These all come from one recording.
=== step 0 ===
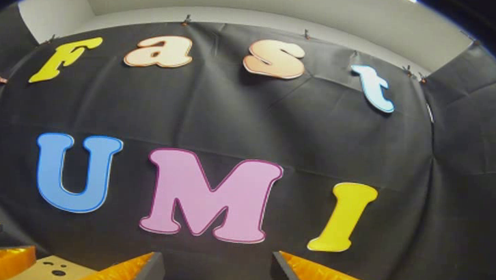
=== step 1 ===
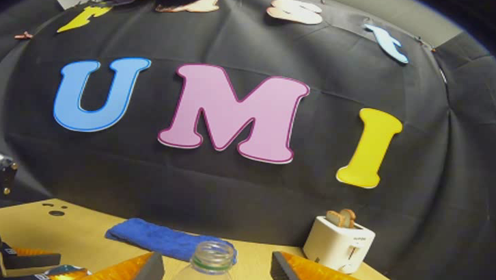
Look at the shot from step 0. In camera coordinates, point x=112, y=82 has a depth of 692mm.
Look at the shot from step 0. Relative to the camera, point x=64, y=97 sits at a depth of 607mm.
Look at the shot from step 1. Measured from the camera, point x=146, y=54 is 688mm away.
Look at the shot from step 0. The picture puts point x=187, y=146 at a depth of 686mm.
